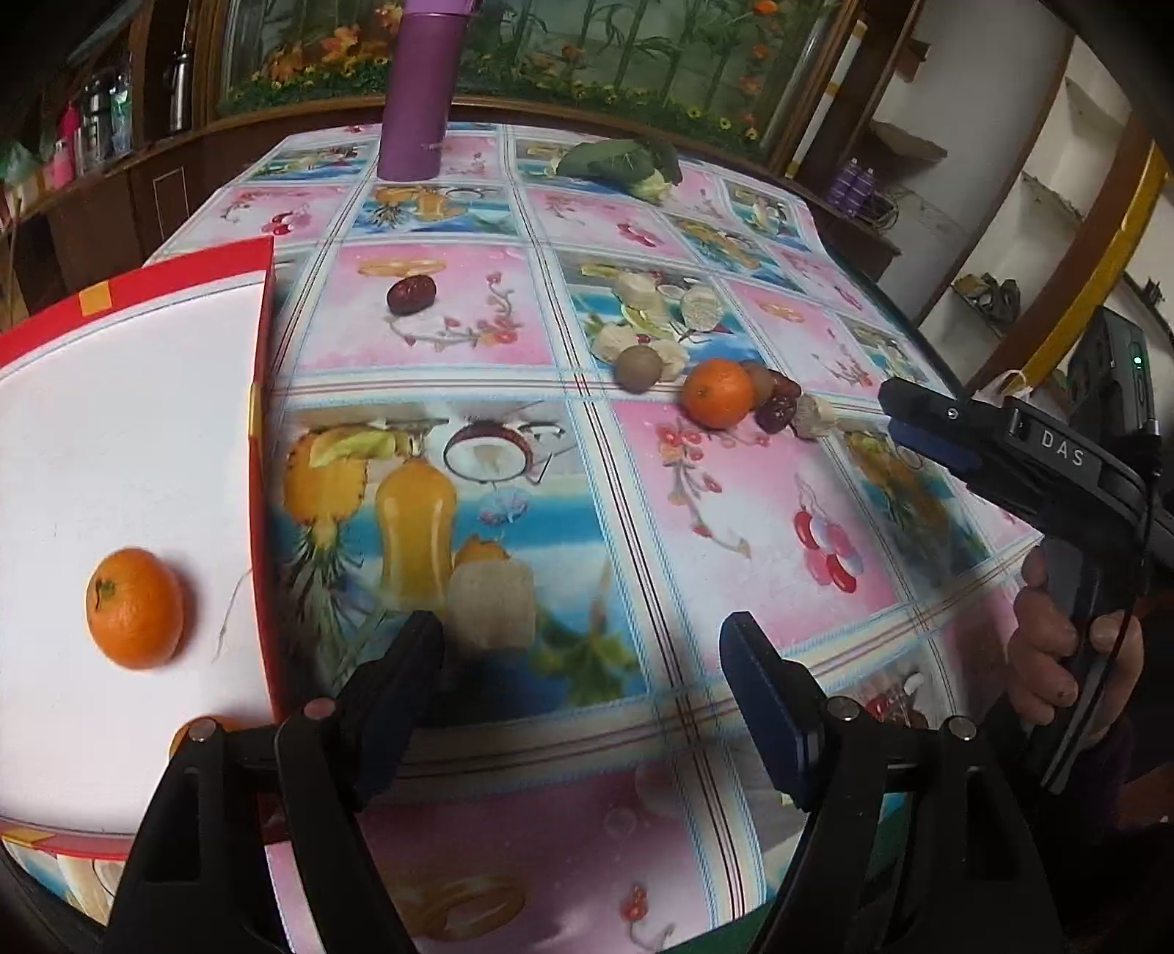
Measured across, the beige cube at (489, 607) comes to 3.0 cm.
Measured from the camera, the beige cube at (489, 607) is 13.7 cm away.
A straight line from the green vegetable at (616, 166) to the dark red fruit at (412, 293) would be 34.1 cm long.
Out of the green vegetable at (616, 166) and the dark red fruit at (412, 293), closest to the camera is the dark red fruit.
